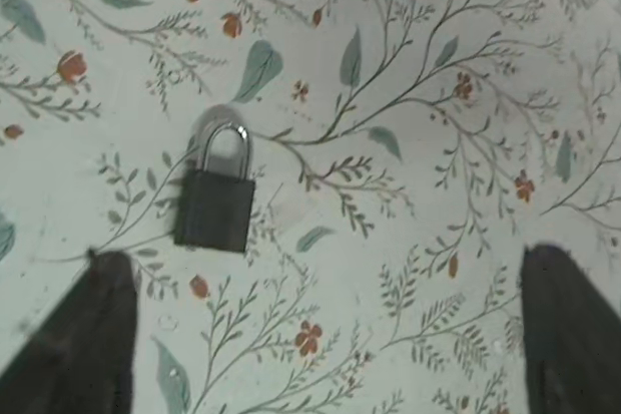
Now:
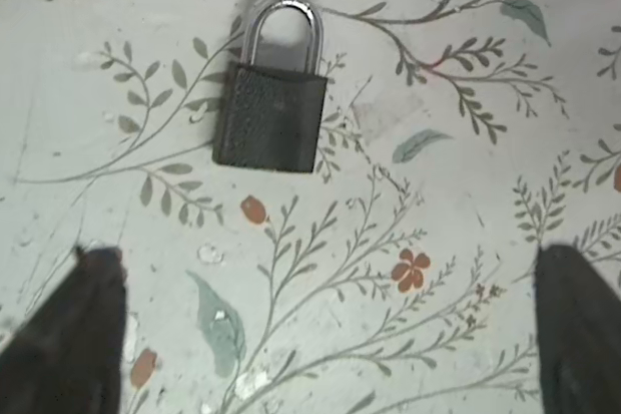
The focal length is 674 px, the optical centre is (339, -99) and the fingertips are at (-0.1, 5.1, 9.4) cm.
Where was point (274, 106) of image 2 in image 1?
[220, 200]
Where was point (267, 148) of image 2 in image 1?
[215, 232]
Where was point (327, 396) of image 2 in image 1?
out of view
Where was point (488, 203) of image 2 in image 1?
[362, 285]
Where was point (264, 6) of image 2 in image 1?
[212, 128]
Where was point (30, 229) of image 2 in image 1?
[41, 299]
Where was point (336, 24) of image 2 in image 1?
[259, 143]
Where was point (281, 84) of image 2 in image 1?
[225, 184]
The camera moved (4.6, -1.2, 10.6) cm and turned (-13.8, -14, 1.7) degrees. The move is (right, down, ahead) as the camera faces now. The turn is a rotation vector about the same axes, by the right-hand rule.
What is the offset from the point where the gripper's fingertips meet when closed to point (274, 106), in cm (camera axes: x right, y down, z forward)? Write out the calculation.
Same point in image 1: (220, 200)
Lens distortion: small
Without the rotation = (220, 200) rotated by (13.8, 14, -1.7) degrees = (395, 19)
Shift in x = 395 - 274 = 121 px
Pixels from centre = 395 - 339 = 56 px
Depth = (focal length * move right - pixels from centre * move ahead) / shift = (674 * 4.6 - 56 * 10.6) / 121 = (3100.4 - 593.6) / 121 = 2506.8 / 121 = 20.7 cm
Right of the camera ≈ -2.0 cm
Down from the camera ≈ 5.9 cm
Offset = (right, down, depth) - fingertips = (-2.0, 5.9, 20.7) - (-0.1, 5.1, 9.4) = (-1.9, 0.8, 11.3) cm
Is that point where the fingertips would close? no
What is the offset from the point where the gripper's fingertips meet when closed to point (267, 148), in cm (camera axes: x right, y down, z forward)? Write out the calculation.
Same point in image 1: (215, 232)
Lens distortion: small
Without the rotation = (215, 232) rotated by (13.8, 14, -1.7) degrees = (392, 46)
Shift in x = 392 - 267 = 125 px
Pixels from centre = 392 - 339 = 53 px
Depth = (focal length * move right - pixels from centre * move ahead) / shift = (674 * 4.6 - 53 * 10.6) / 125 = (3100.4 - 561.8) / 125 = 2538.6 / 125 = 20.3 cm
Right of the camera ≈ -2.1 cm
Down from the camera ≈ 7.0 cm
Offset = (right, down, depth) - fingertips = (-2.1, 7.0, 20.3) - (-0.1, 5.1, 9.4) = (-2.0, 1.9, 10.9) cm
Is that point where the fingertips would close? no
